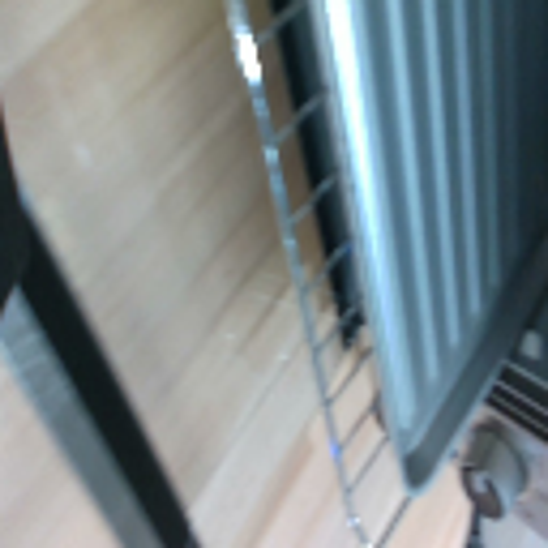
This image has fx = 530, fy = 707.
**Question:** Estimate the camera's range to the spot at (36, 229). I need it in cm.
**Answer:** 20.7 centimetres

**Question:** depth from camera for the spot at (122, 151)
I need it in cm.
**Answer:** 23.6 centimetres

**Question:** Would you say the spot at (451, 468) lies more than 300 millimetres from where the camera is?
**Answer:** yes

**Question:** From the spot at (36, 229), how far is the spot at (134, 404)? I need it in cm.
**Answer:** 9.0 centimetres

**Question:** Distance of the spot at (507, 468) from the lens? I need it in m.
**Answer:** 0.312 metres

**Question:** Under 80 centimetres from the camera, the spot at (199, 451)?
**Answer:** yes

